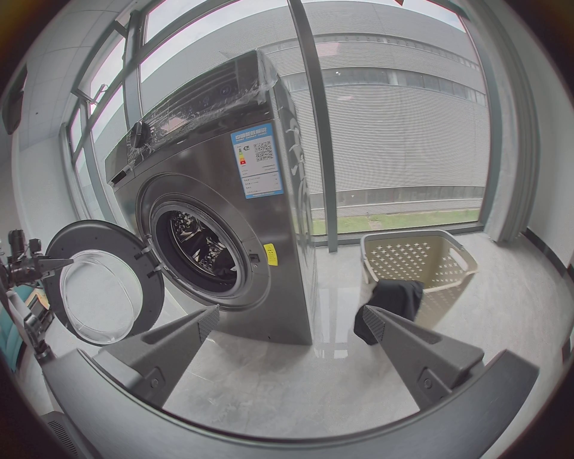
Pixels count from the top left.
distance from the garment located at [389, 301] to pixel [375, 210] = 0.837 meters.
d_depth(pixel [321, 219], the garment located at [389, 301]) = 0.768 meters.
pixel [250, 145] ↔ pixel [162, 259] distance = 0.489 meters.
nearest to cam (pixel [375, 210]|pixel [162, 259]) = Pixel [162, 259].
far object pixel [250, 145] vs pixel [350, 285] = Pixel [350, 285].
